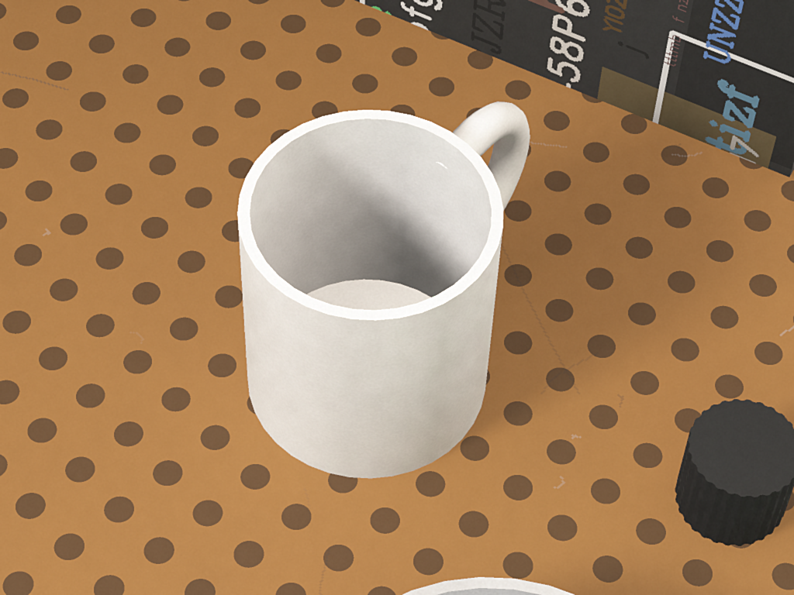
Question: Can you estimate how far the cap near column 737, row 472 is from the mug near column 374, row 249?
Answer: 12.3 centimeters

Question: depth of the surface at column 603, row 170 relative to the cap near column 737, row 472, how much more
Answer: 9.2 centimeters

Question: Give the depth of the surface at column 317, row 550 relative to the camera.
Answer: 56.8 centimeters

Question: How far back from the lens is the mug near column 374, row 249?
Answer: 60.4 centimeters

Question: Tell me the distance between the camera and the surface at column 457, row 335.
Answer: 54.0 centimeters

